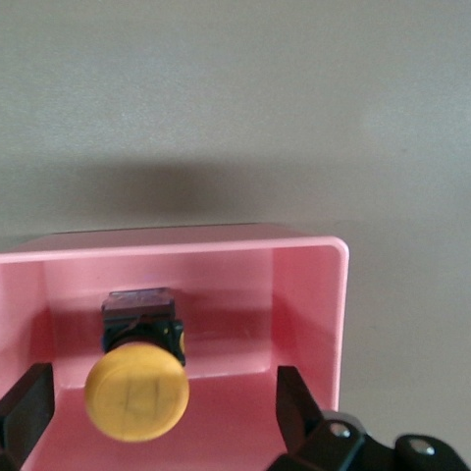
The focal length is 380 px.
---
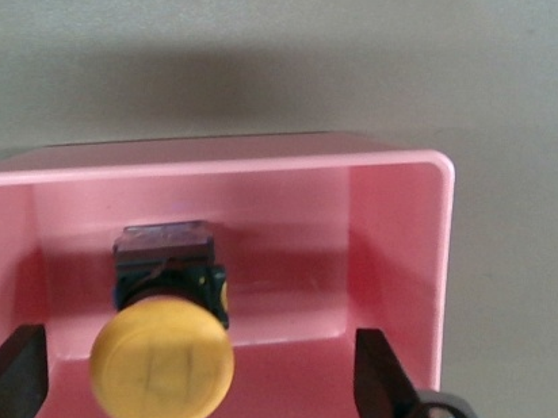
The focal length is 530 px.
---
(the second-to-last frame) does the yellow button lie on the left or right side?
Left
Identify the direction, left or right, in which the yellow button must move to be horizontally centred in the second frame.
Right
